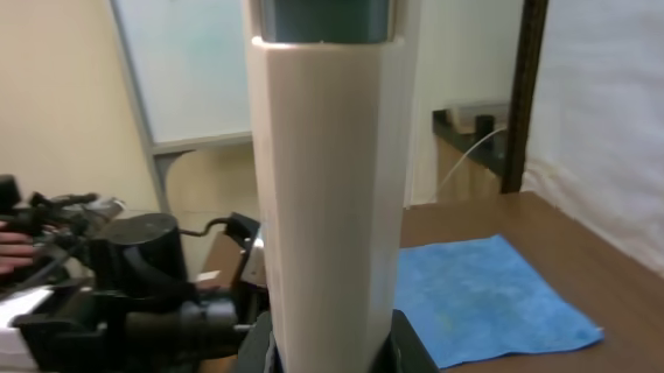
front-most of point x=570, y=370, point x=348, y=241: Point x=348, y=241
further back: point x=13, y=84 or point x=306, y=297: Point x=13, y=84
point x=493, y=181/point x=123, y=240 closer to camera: Point x=123, y=240
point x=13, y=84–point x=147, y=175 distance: 0.530 meters
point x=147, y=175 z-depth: 1.503 meters
